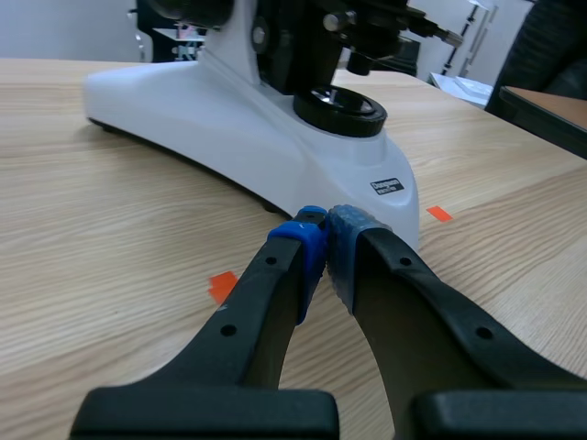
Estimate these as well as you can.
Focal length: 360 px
In this picture, how far from the camera is pixel x=228, y=283, in centimeters? Leave out the unit.
20.7

Need to know the nearer one: pixel x=186, y=364 or the diaphragm at x=347, y=110.
pixel x=186, y=364

Estimate how far from the lens pixel x=99, y=211 is. Answer in centimeters. Leave out the unit.
23.0

How much distance separates the camera from pixel x=22, y=260, in centimeters? Leave out the unit.
18.7

please estimate depth for pixel x=84, y=296
Answer in centimeters. Leave out the unit.
17.9

From the diaphragm at x=347, y=110, how far is pixel x=424, y=62, in centimeters? Leave out the unit.
245.6

How far is pixel x=424, y=62 from where the picture was taken, in centimeters? Leave out the unit.
232.5

Please determine how far apart pixel x=84, y=296 and pixel x=509, y=399 are. Answer in centimeters. Leave out the unit.
18.9

